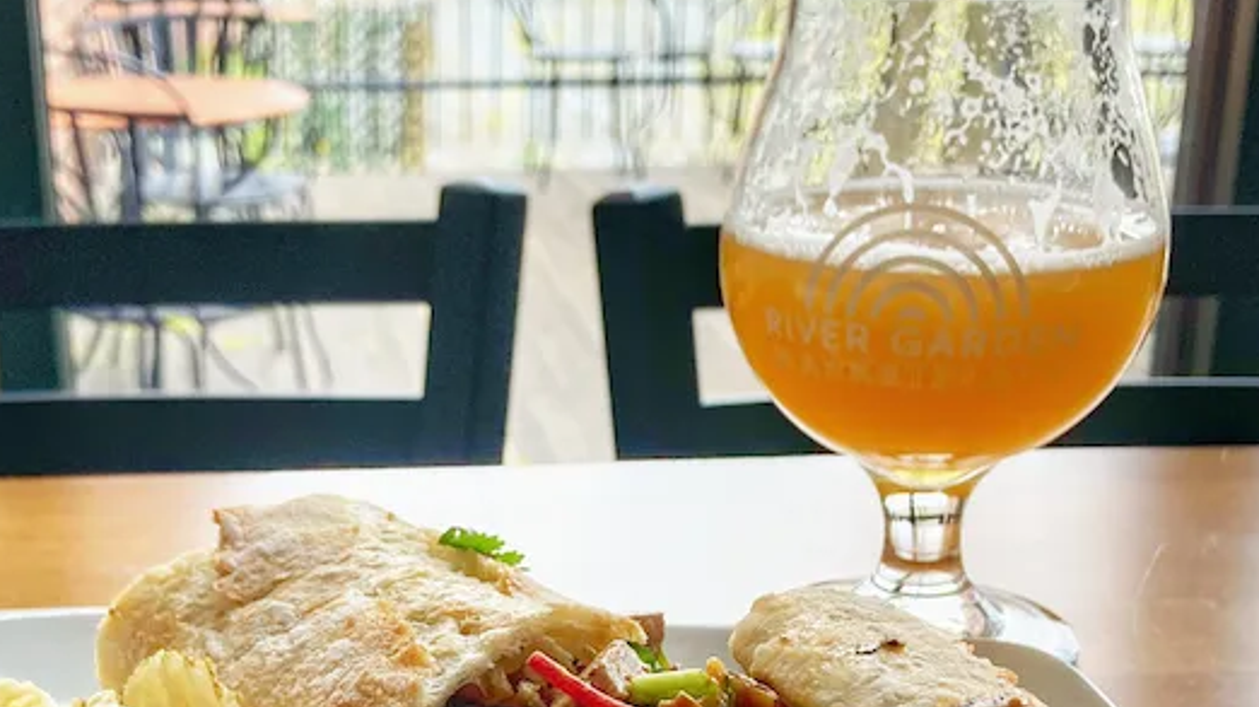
depth of the glass foot at (x=975, y=611)
a. 88 centimeters
b. 61 centimeters
b
depth of the julienned vegetable at (x=606, y=700)
a. 88 centimeters
b. 48 centimeters
b
depth of the spot at (x=230, y=597)
a. 55 centimeters
b. 113 centimeters
a
depth of the spot at (x=350, y=271)
a. 41 centimeters
b. 79 centimeters
b
depth of the spot at (x=488, y=213)
a. 36 centimeters
b. 165 centimeters
c. 77 centimeters
c
depth of the beer glass at (x=949, y=240)
a. 82 centimeters
b. 56 centimeters
c. 38 centimeters
b
